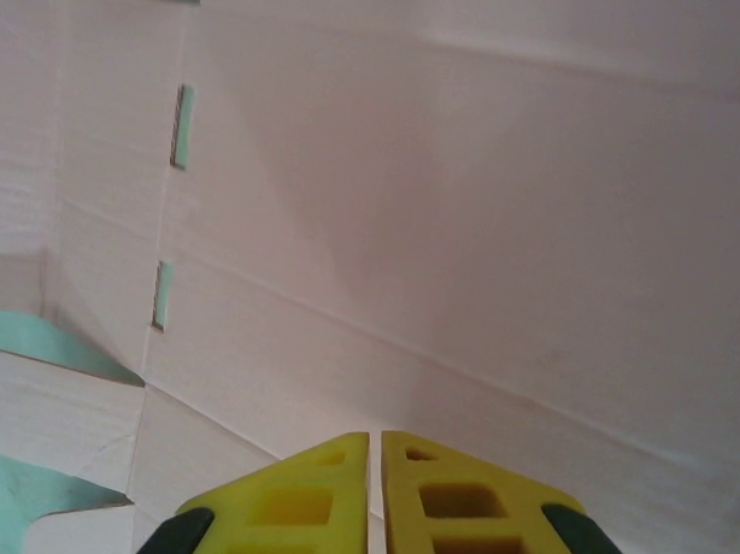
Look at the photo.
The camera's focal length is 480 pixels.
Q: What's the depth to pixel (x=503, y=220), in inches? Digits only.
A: 3.5
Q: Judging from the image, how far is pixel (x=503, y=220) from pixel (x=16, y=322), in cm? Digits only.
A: 16.5
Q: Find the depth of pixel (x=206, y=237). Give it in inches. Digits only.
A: 4.7
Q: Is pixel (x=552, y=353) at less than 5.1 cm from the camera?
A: No
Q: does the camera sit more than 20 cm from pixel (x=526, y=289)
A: No
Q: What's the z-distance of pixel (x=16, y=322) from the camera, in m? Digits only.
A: 0.160
